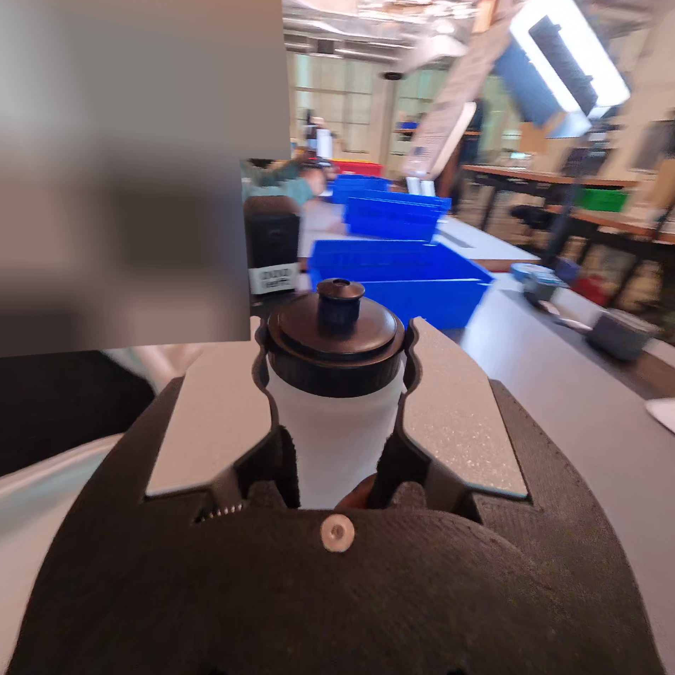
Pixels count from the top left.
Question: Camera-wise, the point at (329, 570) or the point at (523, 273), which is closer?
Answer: The point at (329, 570) is closer.

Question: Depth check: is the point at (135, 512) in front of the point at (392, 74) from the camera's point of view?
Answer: Yep.

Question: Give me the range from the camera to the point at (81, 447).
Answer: It's 0.189 m away.

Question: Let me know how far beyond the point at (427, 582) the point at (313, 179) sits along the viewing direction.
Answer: Close to 0.858 m.

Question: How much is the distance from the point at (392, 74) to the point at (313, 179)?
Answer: The distance is about 5.665 m.

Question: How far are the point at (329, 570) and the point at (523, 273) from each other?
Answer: 0.846 m

